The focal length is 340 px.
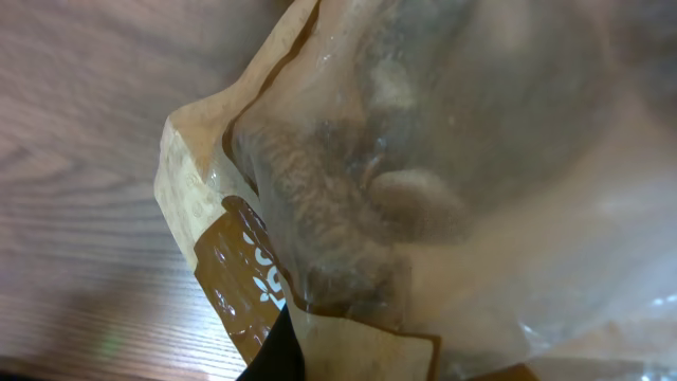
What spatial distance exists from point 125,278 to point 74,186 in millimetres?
75

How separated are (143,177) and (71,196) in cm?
5.0

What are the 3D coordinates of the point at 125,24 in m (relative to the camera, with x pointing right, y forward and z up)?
(-0.116, 0.184, 0.090)

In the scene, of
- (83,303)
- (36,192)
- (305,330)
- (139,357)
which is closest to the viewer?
(305,330)

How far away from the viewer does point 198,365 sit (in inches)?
11.46

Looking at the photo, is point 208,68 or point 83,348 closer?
point 208,68

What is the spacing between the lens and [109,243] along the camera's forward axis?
0.778ft

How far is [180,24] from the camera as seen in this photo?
0.186 m

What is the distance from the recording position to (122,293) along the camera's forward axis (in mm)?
255

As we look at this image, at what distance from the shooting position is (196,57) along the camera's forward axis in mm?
193

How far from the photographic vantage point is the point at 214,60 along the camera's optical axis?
0.639 ft

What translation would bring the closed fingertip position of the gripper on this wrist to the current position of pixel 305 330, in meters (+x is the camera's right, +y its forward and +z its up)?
(-0.006, -0.030, 0.007)

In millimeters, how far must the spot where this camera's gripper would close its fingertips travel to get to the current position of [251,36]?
161

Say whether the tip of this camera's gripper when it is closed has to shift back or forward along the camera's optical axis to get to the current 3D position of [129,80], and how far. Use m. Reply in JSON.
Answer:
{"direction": "forward", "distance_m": 0.100}

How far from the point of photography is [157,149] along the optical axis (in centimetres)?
21.3

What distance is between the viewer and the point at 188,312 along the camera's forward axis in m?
0.267

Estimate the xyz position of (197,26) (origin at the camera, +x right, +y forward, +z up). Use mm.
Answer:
(-78, 187, 90)

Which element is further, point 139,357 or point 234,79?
point 139,357

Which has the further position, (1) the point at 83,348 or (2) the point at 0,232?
(1) the point at 83,348

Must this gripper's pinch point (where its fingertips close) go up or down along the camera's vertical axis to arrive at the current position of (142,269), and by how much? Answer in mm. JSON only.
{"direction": "down", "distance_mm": 22}

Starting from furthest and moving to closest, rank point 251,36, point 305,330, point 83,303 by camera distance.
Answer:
1. point 83,303
2. point 251,36
3. point 305,330

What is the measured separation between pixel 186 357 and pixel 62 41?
243 millimetres

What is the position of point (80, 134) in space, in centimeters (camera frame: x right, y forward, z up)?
(-15.7, 20.5, 3.4)

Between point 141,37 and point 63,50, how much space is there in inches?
1.69

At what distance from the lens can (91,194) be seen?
22.1 centimetres

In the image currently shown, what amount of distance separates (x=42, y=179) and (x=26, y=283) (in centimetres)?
8.8

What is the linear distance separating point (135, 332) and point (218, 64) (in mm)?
220
